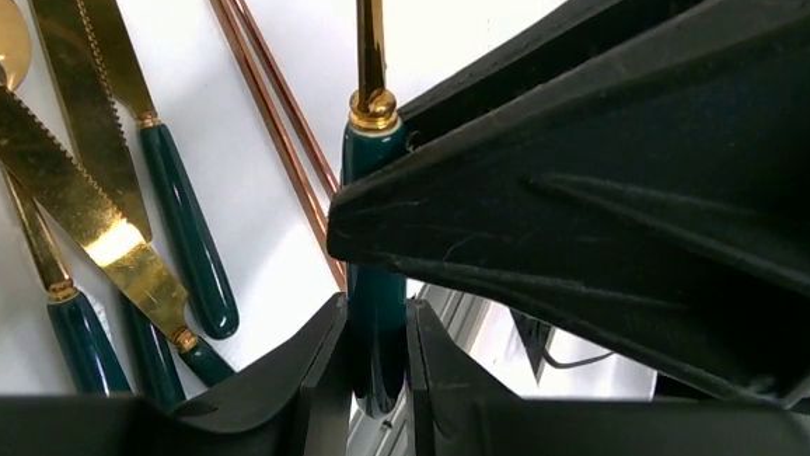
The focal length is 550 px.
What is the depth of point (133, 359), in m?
0.18
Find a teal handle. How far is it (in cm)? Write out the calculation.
Location: (199, 263)
Edges: (151, 127), (226, 337)
Apparent size = sqrt((226 - 151)^2 + (337 - 127)^2) = 223 px
Physical size ≈ 8.0 cm
Distance from the camera = focal length * physical size / apparent size = 550 * 8.0 / 223 = 19.7 cm
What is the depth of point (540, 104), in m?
0.08
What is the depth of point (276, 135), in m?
0.24
